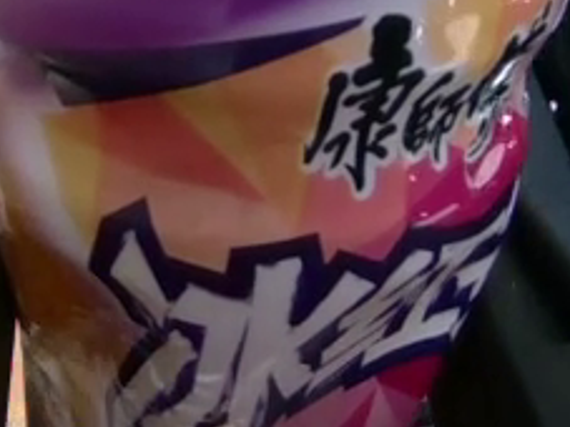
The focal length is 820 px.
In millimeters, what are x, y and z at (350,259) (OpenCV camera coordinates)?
(5, 4, 75)

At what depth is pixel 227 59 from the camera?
0.202 ft

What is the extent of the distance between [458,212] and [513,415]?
0.02 metres

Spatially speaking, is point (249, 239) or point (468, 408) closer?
point (249, 239)

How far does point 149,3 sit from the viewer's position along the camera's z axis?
0.194 feet

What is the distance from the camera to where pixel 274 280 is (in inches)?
2.92

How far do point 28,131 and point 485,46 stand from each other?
39mm

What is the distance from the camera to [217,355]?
0.260 ft

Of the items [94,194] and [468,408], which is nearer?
[94,194]

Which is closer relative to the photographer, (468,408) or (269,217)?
(269,217)

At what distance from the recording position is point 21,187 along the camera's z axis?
73 mm

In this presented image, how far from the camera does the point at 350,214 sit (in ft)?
0.24

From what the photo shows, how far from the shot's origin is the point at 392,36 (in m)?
0.06

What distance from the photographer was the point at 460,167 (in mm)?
74

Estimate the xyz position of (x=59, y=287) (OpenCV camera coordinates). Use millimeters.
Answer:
(-22, 7, 79)

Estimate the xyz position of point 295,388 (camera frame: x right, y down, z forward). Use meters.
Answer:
(0.001, 0.017, 0.083)

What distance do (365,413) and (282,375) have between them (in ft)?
0.04

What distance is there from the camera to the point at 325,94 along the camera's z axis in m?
0.06

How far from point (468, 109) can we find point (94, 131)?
3.1cm
